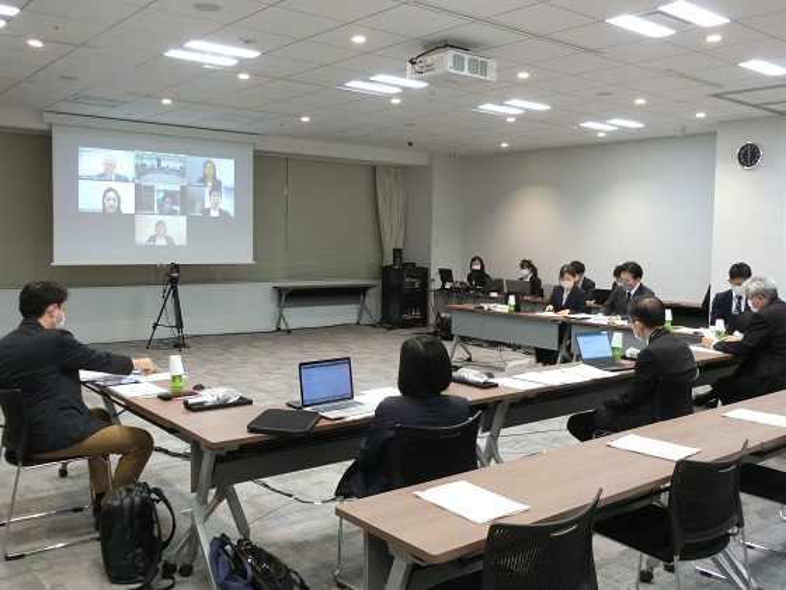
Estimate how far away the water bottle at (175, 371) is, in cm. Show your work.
Edge pixels: (175, 354), (177, 392)
Physical size ≈ 19.8 cm
Size in pixels = √((177 - 175)² + (392 - 354)²) = 38 px
Focal length ≈ 770 px
Depth = focal length × physical size / size in pixels = 770 × 19.8 / 38 = 401.2 cm
